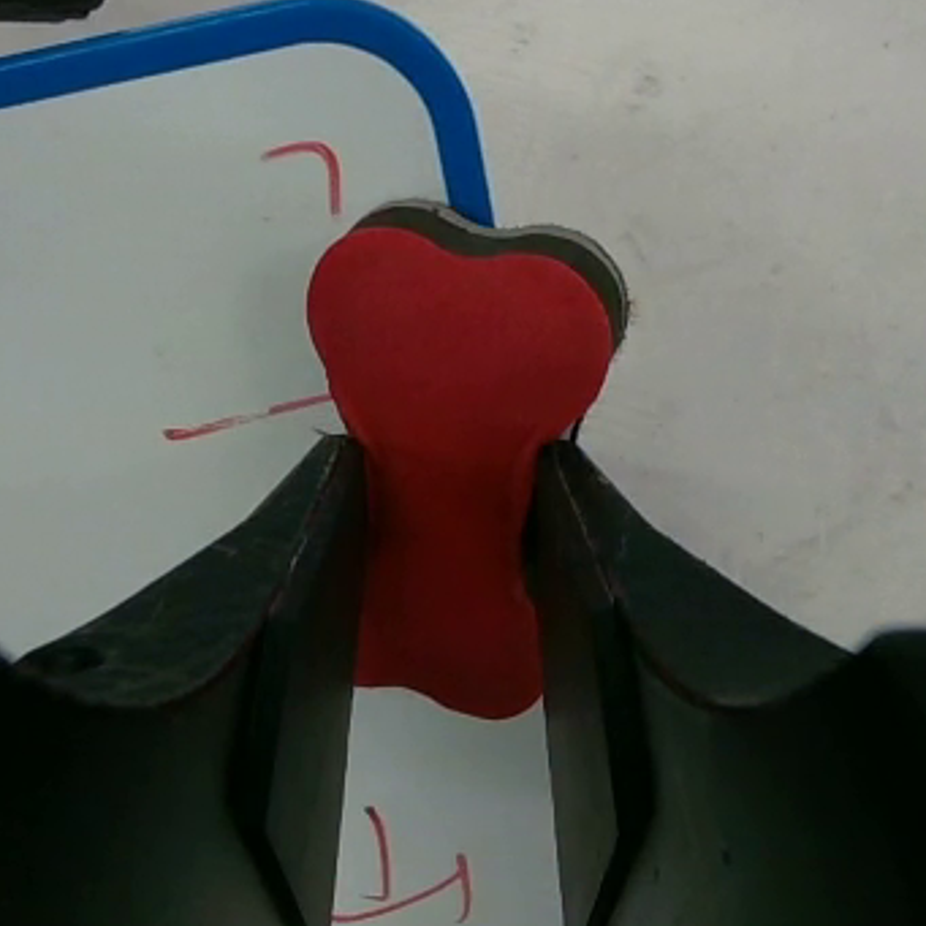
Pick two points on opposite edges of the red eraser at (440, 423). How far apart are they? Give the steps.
True span ≈ 6.4 cm
Edges: (379, 689), (485, 229)
Apparent span = √((485 − 379)² + (689 − 229)²) = 472 px
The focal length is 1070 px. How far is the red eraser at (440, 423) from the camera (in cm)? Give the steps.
Distance from the camera = focal length × true span ÷ apparent span = 1070 × 6.4 ÷ 472 = 14.5 cm
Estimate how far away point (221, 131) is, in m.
0.140
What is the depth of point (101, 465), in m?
0.157
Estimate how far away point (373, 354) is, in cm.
13.4
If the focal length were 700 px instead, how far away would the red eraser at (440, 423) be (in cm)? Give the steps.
Distance from the camera = focal length × true span ÷ apparent span = 700 × 6.4 ÷ 472 = 9.5 cm
